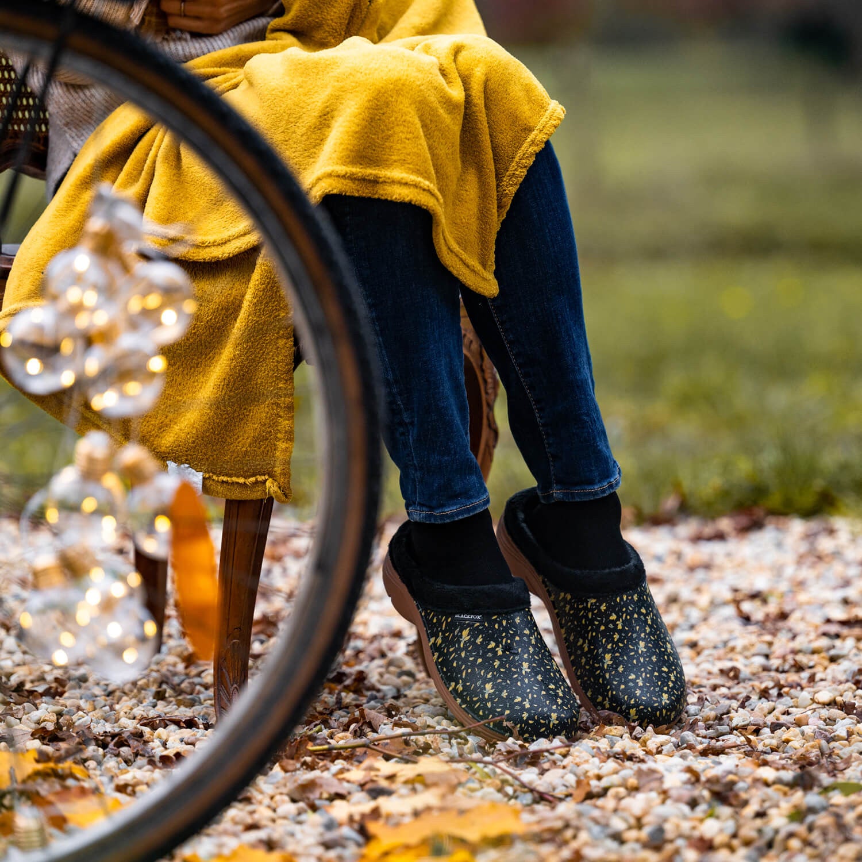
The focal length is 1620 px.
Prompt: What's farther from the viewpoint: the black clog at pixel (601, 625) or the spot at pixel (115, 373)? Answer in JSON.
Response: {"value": "black clog at pixel (601, 625)"}

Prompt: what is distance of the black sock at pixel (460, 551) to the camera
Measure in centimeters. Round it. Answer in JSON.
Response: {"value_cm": 130}

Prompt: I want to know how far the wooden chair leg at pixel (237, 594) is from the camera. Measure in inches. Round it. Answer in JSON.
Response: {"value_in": 53}

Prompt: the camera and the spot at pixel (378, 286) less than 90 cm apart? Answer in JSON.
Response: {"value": false}

